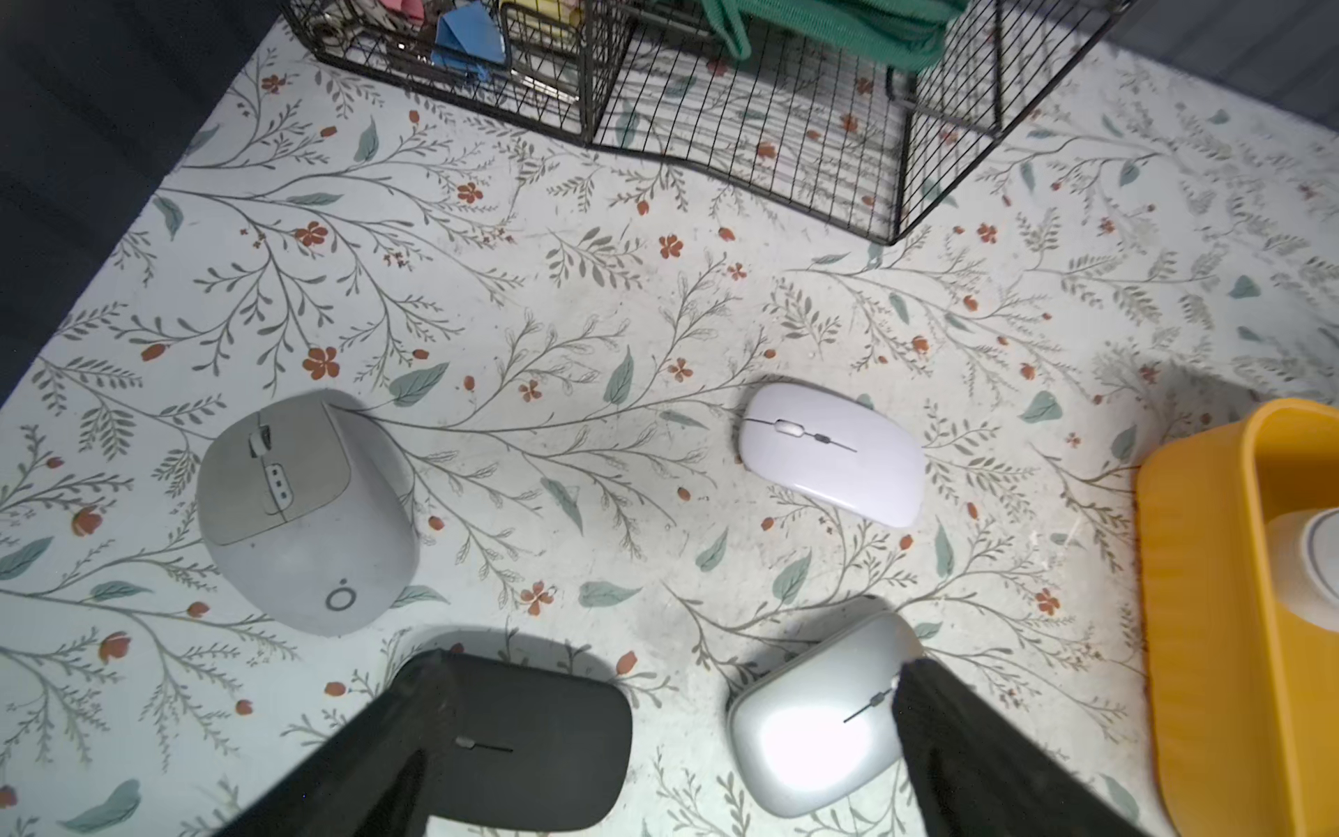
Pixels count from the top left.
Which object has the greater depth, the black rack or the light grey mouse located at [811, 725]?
the black rack
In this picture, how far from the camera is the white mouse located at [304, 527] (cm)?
approx. 19.8cm
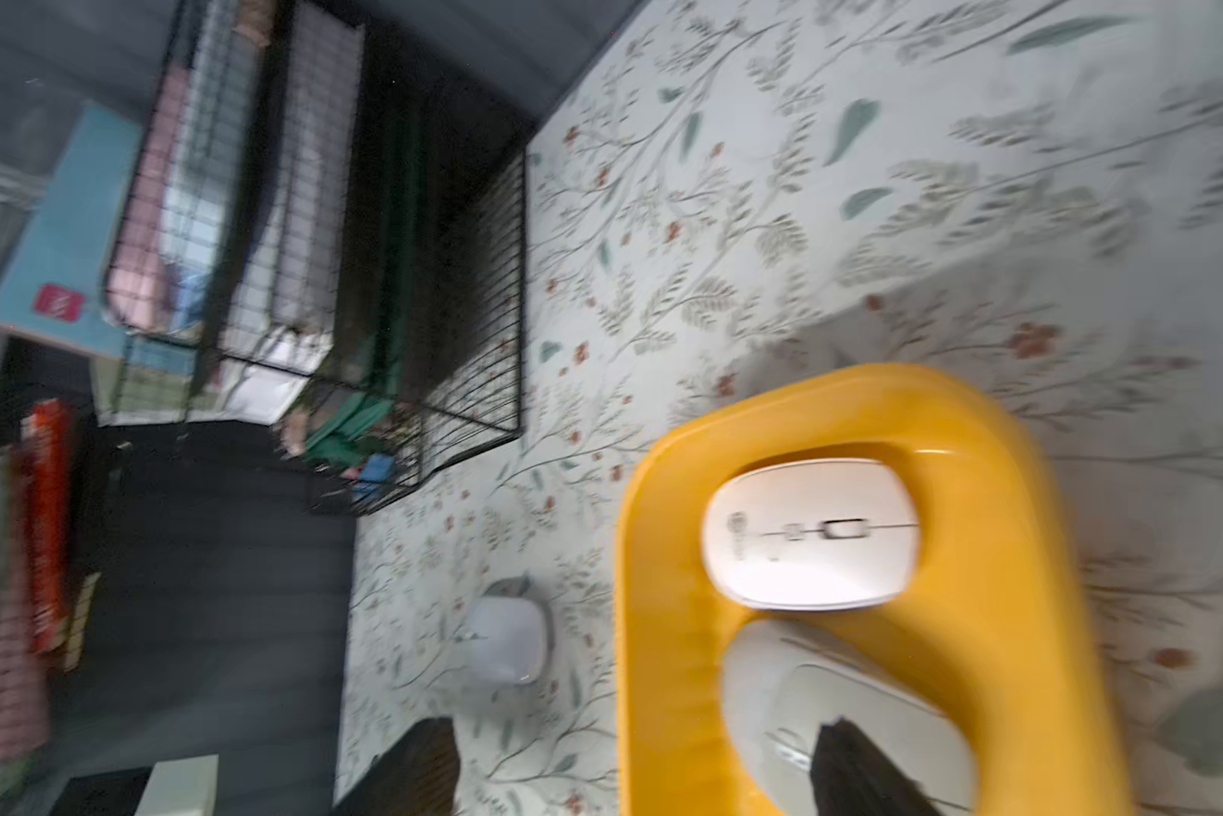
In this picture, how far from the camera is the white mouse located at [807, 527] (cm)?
approx. 21.1cm
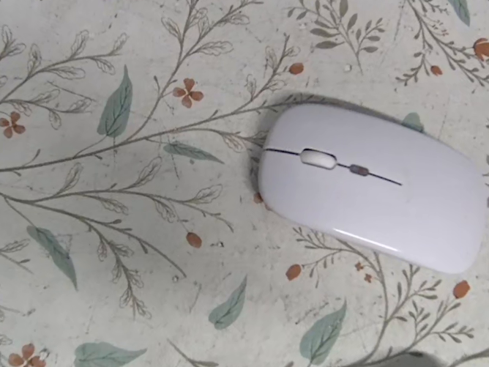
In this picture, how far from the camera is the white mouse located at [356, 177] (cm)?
approx. 21.9cm
